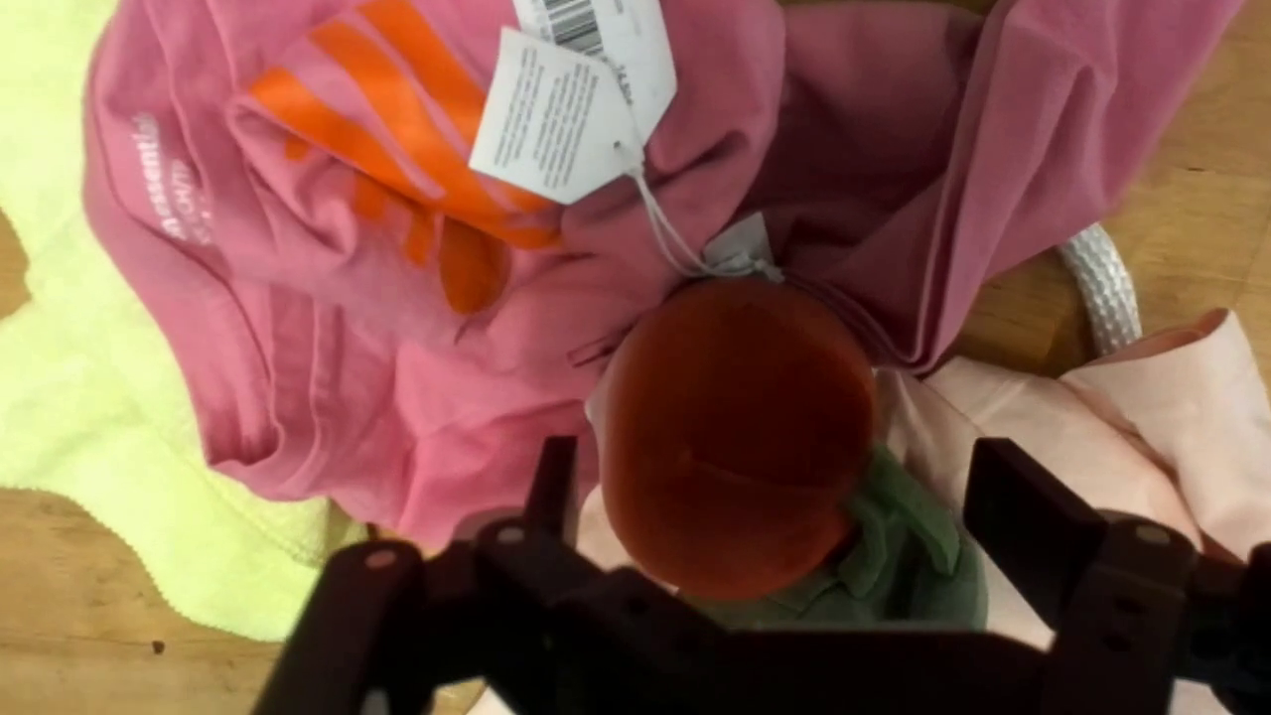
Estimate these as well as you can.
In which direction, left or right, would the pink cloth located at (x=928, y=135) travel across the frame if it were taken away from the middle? right
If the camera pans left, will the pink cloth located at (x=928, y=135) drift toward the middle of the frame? no
